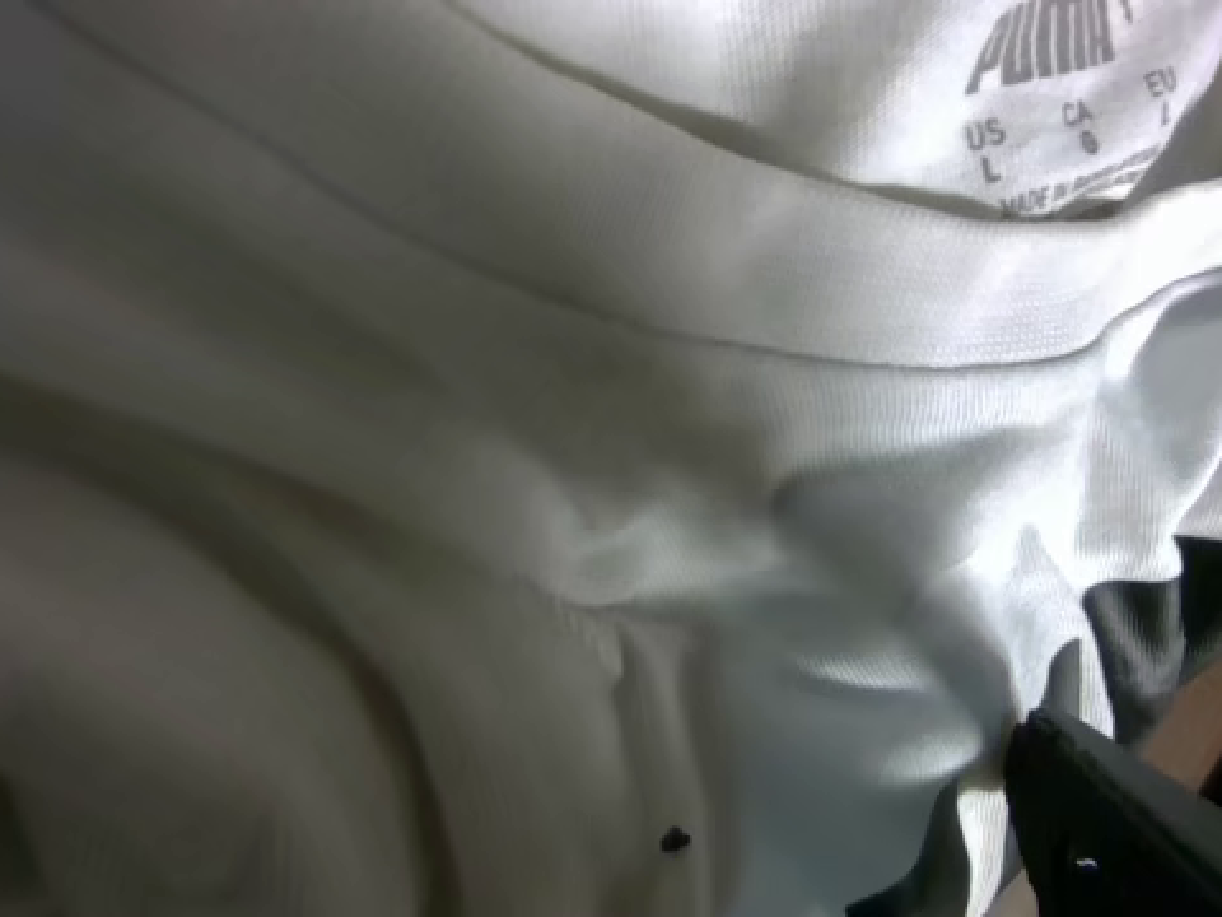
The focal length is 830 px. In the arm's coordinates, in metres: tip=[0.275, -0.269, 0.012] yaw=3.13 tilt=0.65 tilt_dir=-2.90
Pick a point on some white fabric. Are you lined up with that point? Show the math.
White fabric: at (548, 304)
Going straight down, the gripper lands at: (639, 687)
Error right in the picture ≈ -0.007 m
Error up in the picture ≈ 0.049 m
Picture right, in the arm's axes = (cos(yaw), sin(yaw)) = (cos(3.13), sin(3.13)) = (-1.000, 0.012)
Picture up, in the arm's axes = (-sin(yaw), cos(yaw)) = (-0.012, -1.000)
Move = error right * picture right + error up * picture up = -0.007 * (-1.000, 0.012) + 0.049 * (-0.012, -1.000) = (0.006, -0.049) m
Target = tip + move = (0.275, -0.269) + (0.006, -0.049) = (0.281, -0.318) m
Length of the move = sqrt(0.006^2 + (-0.049)^2) = 0.049 m
Lined up (within 0.02 m)? 0.049 >= 0.02, so no
